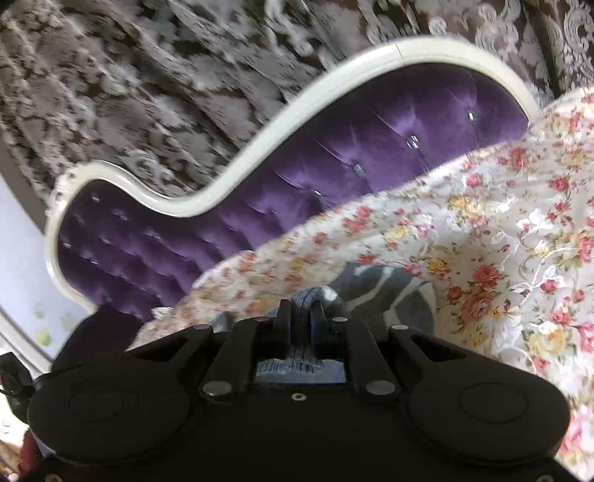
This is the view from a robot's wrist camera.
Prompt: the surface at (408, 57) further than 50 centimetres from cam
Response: no

